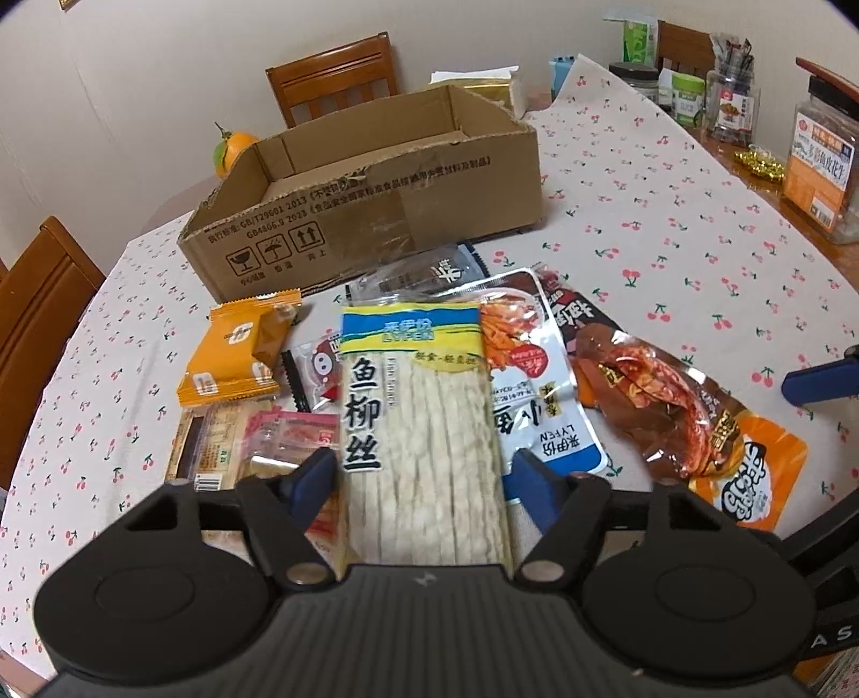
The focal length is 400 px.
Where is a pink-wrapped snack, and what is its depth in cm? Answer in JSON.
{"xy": [290, 437], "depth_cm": 16.9}
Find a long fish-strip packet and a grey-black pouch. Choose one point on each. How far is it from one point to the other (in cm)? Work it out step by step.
Long fish-strip packet: pixel (421, 423), depth ≈ 15.2 cm
Grey-black pouch: pixel (423, 271), depth ≈ 23.7 cm
Gap across the image ≈ 7.8 cm
Depth gap = 23.7 - 15.2 = 8.5 cm
Total distance = √(gap across the image² + depth gap²) = √(7.8² + 8.5²) = 11.5 cm
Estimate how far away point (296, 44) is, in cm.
89.9
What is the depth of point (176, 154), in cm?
106.1
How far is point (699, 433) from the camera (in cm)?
13.4
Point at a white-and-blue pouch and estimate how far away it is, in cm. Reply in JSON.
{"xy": [542, 386], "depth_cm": 17.4}
